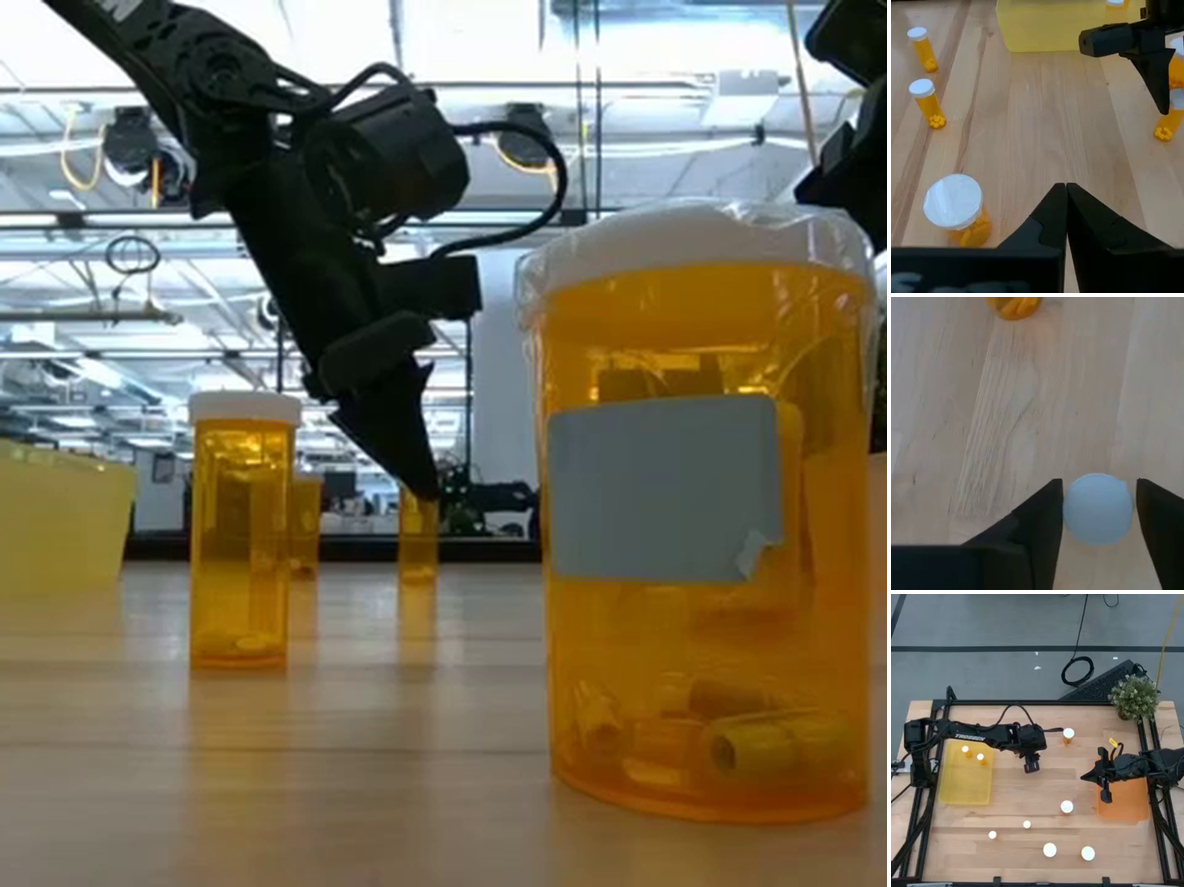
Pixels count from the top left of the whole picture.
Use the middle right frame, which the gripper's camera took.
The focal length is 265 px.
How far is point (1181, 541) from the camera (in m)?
0.070
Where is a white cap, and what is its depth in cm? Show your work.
Location: (1098, 509)
Edges: (1098, 473), (1098, 544)
Size in the image = 544 - 473 = 71 px
Actual size ~ 2.5 cm
Depth = focal length * actual size / size in the image = 265 * 2.5 / 71 = 9.3 cm
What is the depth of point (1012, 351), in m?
0.175
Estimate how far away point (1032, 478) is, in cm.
16.1
